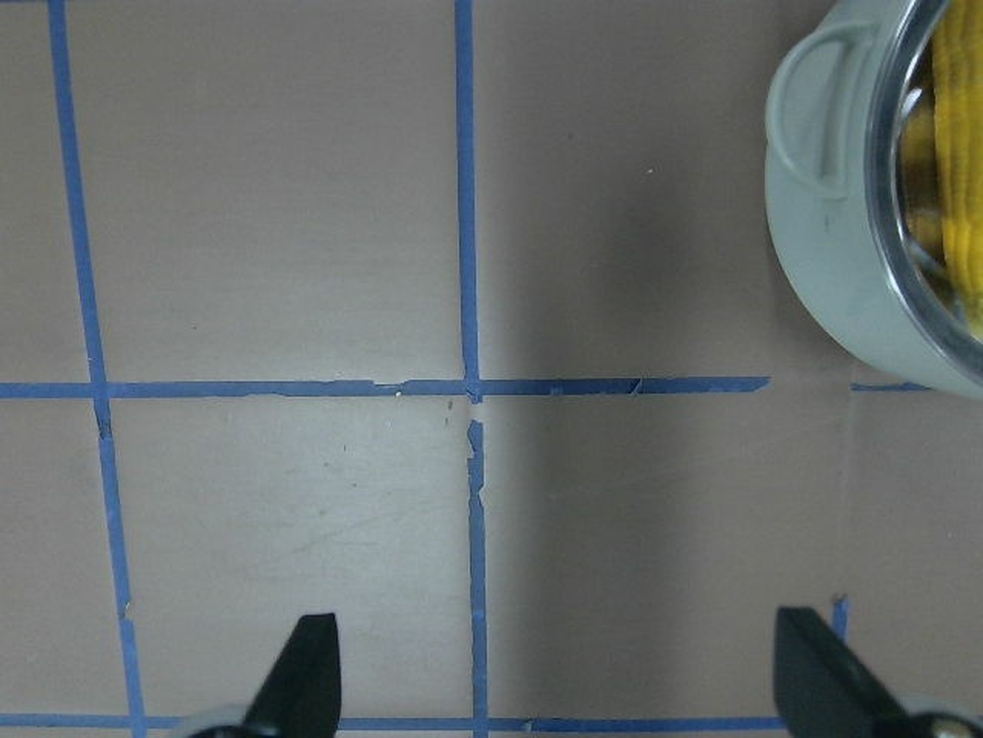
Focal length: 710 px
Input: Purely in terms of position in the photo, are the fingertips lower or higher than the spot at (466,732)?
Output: Higher.
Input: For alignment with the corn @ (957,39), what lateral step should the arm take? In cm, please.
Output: Right: 20.5 centimetres.
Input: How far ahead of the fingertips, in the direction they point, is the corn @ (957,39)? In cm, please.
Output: 20.0 centimetres.
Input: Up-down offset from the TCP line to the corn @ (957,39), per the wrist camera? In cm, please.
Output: Up: 19.4 centimetres.
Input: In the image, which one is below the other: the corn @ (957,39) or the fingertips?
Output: The fingertips.
